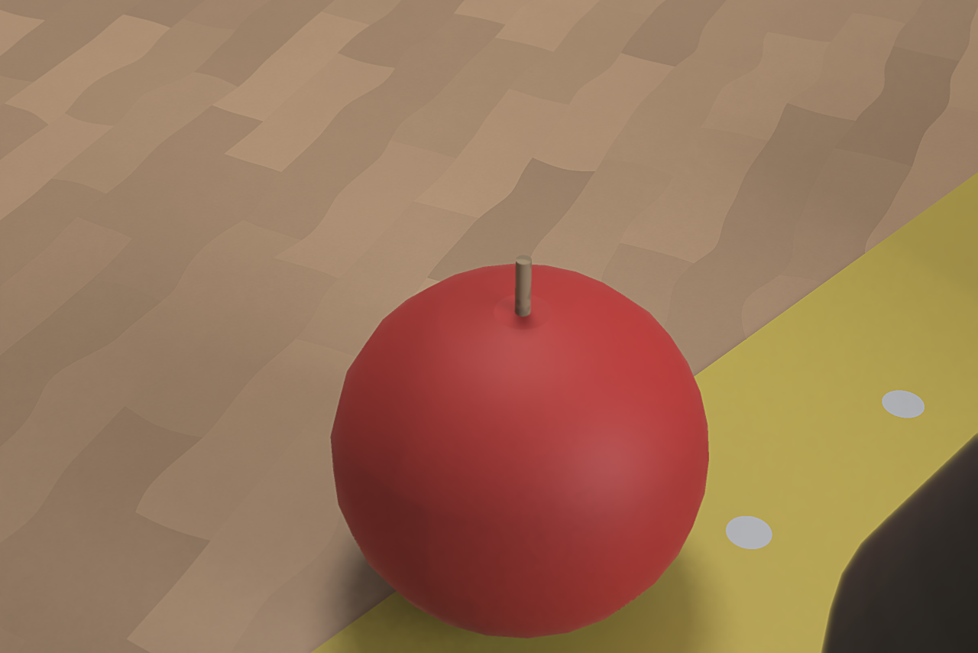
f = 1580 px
pixel (246, 53) depth from viewpoint - 0.44 m
camera range to pixel (357, 563) - 0.29 m
lens-to-pixel (616, 465) distance - 0.24 m
camera-to-pixel (540, 9) distance - 0.46 m
sensor-to-pixel (952, 550) distance - 0.12 m
